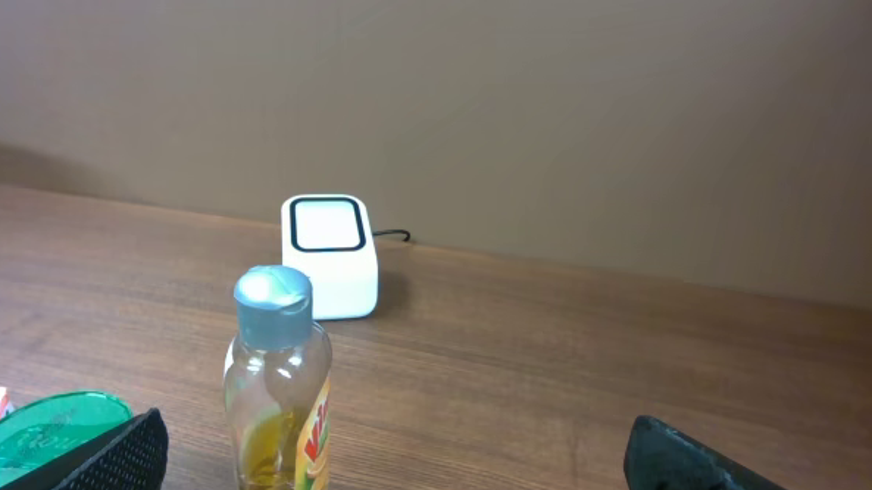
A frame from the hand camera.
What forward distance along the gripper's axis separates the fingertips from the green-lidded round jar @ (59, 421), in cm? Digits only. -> 9.8
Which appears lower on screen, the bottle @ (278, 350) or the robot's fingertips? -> The robot's fingertips
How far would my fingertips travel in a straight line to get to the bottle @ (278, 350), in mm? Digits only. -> 110
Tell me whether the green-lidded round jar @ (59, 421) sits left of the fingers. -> Yes
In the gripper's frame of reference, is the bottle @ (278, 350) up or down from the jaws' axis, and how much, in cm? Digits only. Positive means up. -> -4.1
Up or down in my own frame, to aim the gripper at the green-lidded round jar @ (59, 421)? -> down
